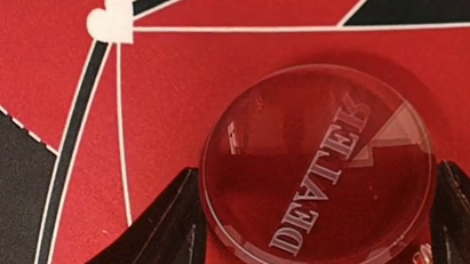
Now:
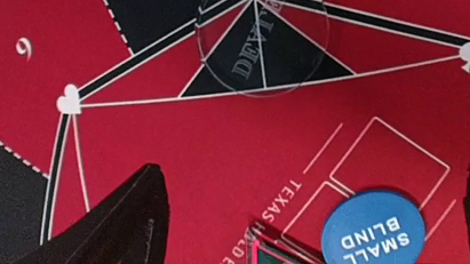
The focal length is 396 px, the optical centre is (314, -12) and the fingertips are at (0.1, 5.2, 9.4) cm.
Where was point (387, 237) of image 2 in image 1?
out of view
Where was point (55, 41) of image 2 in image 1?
out of view
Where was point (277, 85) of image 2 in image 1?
out of view
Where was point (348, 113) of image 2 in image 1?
out of view
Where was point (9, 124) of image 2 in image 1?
out of view
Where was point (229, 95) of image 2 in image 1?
[429, 28]
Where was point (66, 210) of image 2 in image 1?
[88, 213]
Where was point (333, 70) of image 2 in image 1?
out of view
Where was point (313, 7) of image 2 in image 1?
out of view
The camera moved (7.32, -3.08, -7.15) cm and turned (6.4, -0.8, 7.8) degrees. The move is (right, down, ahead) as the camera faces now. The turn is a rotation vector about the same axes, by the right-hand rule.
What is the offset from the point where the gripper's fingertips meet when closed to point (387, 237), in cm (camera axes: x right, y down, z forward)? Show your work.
In image 1: out of view, so can't triangulate
Estimated depth ~ 15.6 cm
Right of the camera ~ 3.4 cm
Down from the camera ~ 11.5 cm
Offset = (right, down, depth) - fingertips = (3.4, 11.5, 15.6) - (0.1, 5.2, 9.4) = (3.3, 6.3, 6.2) cm
Would closing now pinch that exact spot? no
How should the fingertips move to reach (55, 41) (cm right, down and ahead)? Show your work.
In image 1: out of view, so can't triangulate
Estimated depth ~ 17.8 cm
Right of the camera ~ -13.8 cm
Down from the camera ~ 2.8 cm
Offset = (right, down, depth) - fingertips = (-13.8, 2.8, 17.8) - (0.1, 5.2, 9.4) = (-13.9, -2.4, 8.4) cm
Would closing now pinch that exact spot? no
